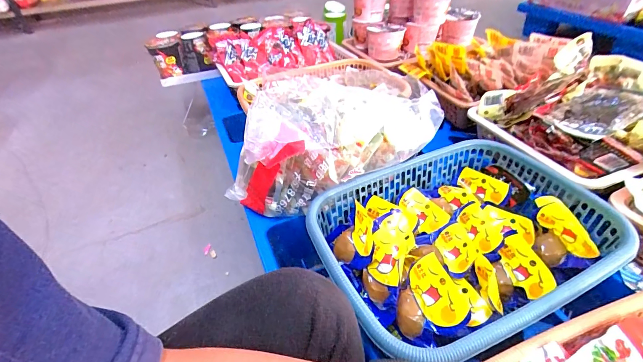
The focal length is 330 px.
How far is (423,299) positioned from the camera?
0.343m

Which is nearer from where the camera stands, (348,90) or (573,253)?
(573,253)

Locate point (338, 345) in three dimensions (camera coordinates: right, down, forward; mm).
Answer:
(14, 127, 254)

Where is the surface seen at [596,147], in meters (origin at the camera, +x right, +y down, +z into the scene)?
(0.358, -0.044, 0.426)

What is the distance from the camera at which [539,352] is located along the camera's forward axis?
0.271m

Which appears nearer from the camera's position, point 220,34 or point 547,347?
point 547,347

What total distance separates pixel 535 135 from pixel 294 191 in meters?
0.391

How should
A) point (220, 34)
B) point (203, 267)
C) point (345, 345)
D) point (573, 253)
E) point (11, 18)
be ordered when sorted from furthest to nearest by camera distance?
point (11, 18) > point (220, 34) > point (203, 267) > point (573, 253) > point (345, 345)

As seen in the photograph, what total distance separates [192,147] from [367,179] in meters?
0.662

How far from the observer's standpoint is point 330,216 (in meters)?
0.458

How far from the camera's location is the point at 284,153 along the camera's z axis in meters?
0.420

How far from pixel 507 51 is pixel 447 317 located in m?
0.748

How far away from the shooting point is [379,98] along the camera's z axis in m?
0.535

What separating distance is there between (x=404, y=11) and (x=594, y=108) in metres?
0.582

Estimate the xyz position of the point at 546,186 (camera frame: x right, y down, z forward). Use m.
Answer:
(0.312, 0.007, 0.453)

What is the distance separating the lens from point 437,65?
726mm

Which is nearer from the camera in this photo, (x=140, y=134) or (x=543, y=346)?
(x=543, y=346)

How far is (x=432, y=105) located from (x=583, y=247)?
11.44 inches

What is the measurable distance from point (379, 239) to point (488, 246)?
14.4cm

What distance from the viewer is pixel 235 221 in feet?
2.321

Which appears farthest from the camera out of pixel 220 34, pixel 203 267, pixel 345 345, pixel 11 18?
pixel 11 18

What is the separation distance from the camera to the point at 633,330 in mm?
276

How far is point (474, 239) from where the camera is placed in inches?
16.80
